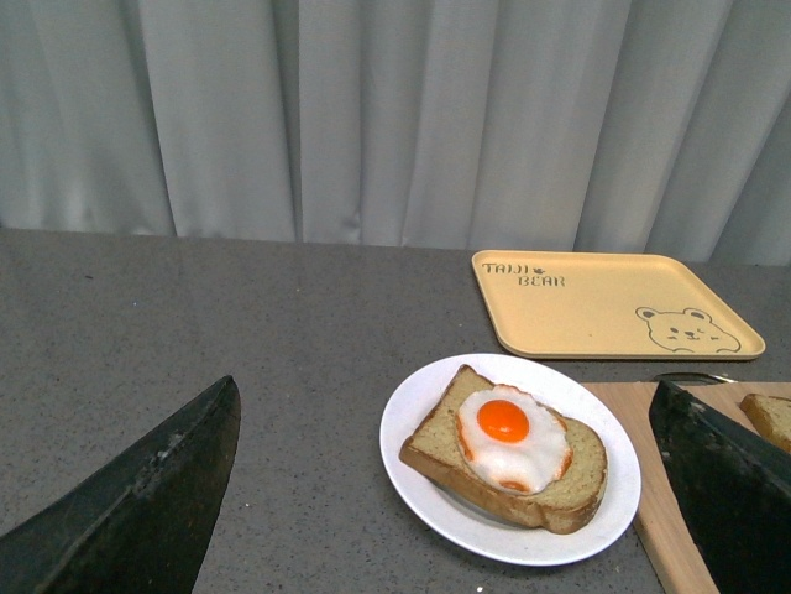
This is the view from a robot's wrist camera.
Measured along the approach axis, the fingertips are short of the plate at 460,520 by 0.141 metres.
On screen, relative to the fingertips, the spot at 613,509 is lower.
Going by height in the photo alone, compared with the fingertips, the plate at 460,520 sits lower.
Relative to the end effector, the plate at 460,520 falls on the right.
